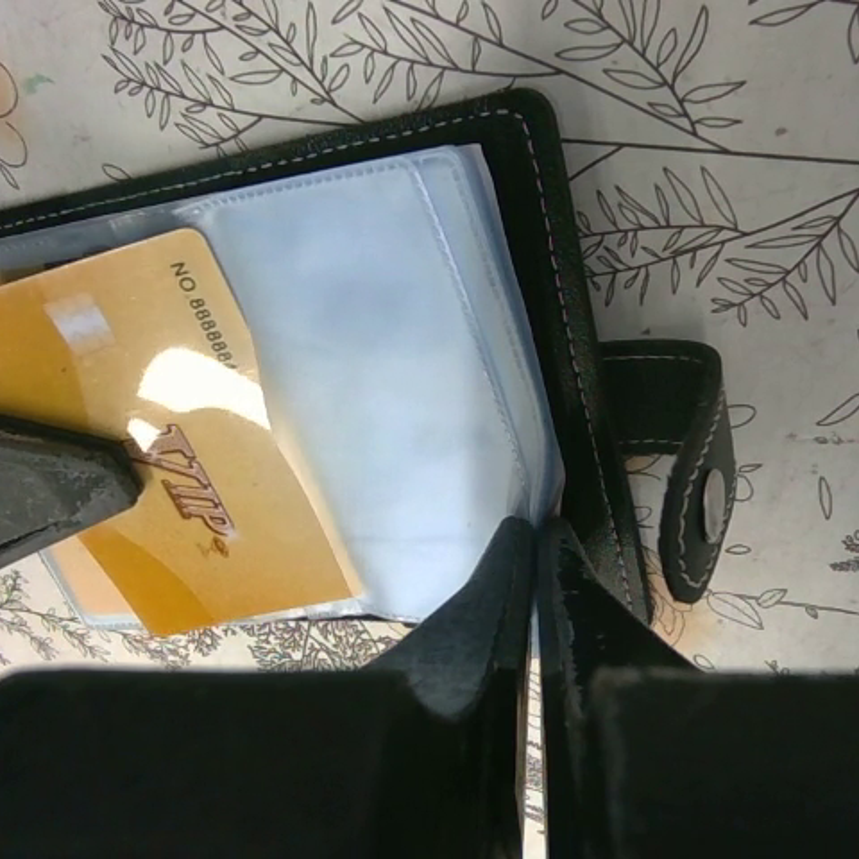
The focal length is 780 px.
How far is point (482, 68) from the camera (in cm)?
11.6
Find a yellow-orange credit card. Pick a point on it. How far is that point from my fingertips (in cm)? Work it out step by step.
Where the fingertips would meet: at (536, 533), depth ≈ 14.9 cm
Yellow-orange credit card: at (104, 348), depth ≈ 14.7 cm
Forward = object depth − fingertip depth = 14.7 − 14.9 = -0.2 cm
Right of the fingertips ≈ -8.3 cm
Down from the fingertips ≈ -3.6 cm
Straight-line distance = √(forward² + right² + down²) = √((-0.2)² + (-8.3)² + (-3.6)²) = 9.0 cm
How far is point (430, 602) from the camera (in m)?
0.17
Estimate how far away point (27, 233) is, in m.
0.15
